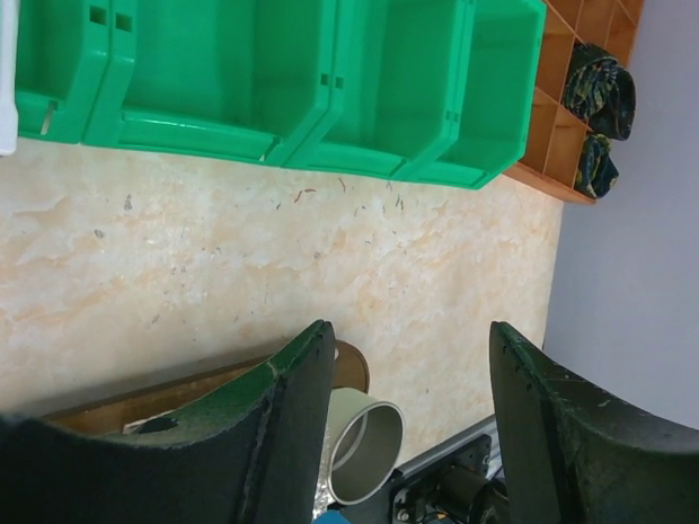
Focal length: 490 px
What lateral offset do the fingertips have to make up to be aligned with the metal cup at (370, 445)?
33 mm to the left.
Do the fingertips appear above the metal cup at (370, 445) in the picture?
Yes.
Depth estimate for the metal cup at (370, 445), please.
About 397 mm.
